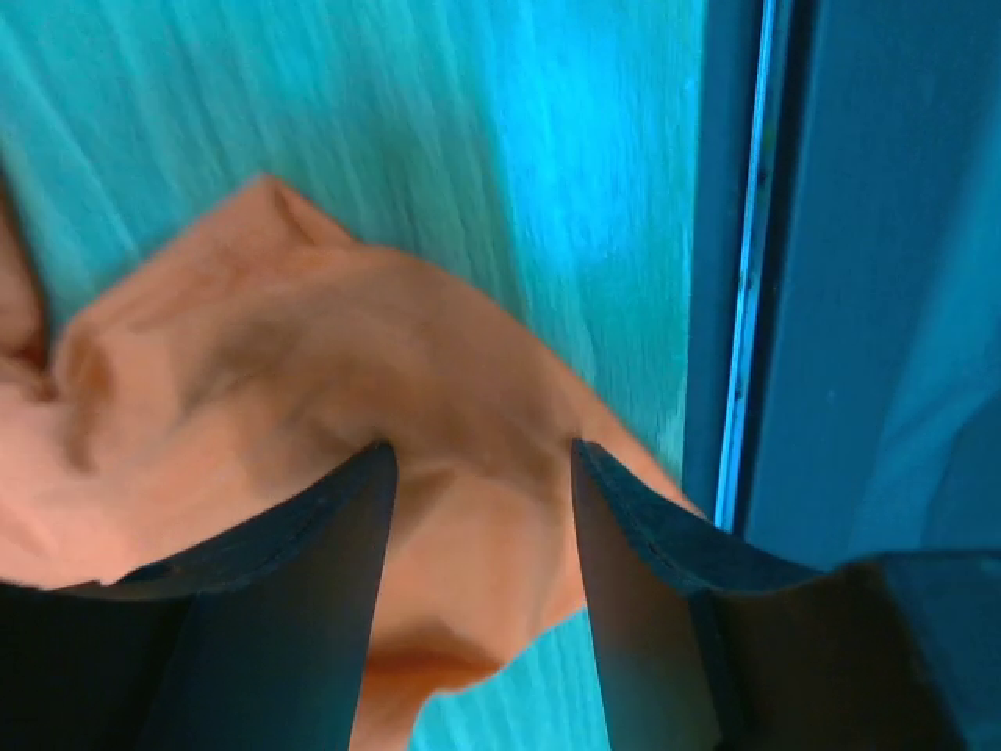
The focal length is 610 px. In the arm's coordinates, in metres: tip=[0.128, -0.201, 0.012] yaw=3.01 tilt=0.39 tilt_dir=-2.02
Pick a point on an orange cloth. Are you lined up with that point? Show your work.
Orange cloth: at (272, 344)
Where the gripper would land: (480, 447)
Gap right in the picture ~ -0.044 m
Gap up in the picture ~ 0.032 m
Picture right, in the arm's axes = (cos(yaw), sin(yaw)) = (cos(3.01), sin(3.01)) = (-0.991, 0.131)
Picture up, in the arm's axes = (-sin(yaw), cos(yaw)) = (-0.131, -0.991)
Move = gap right * picture right + gap up * picture up = -0.044 * (-0.991, 0.131) + 0.032 * (-0.131, -0.991) = (0.039, -0.037) m
Goal = tip + move = (0.128, -0.201) + (0.039, -0.037) = (0.167, -0.238) m
Distance to move = sqrt(0.039**2 + (-0.037)**2) = 0.054 m
Lined up (within 0.02 m)? 0.054 >= 0.02, so no
